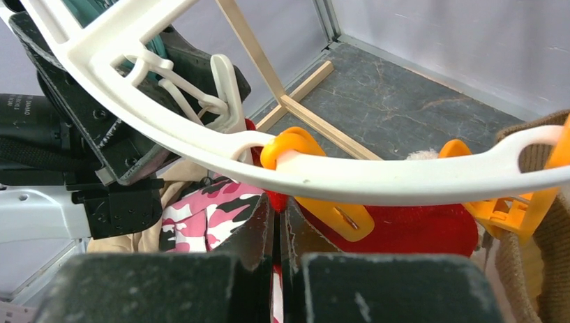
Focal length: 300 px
1. Not the pixel distance, the real one: how far is the surface at (479, 191) from the surface at (333, 30), in metres?
0.766
2. hey which is further back, the surface at (79, 215) or the surface at (333, 30)
surface at (333, 30)
3. Under 0.04 m from the camera, the surface at (479, 191)? (Y/N)
N
4. Verify: the surface at (281, 224) has smaller depth from the camera than the surface at (242, 63). (Y/N)
Y
5. depth of the surface at (317, 76)
Measure in metres.
0.658
6. For this image, determine the depth of the surface at (319, 71). Measure in metres.
0.655
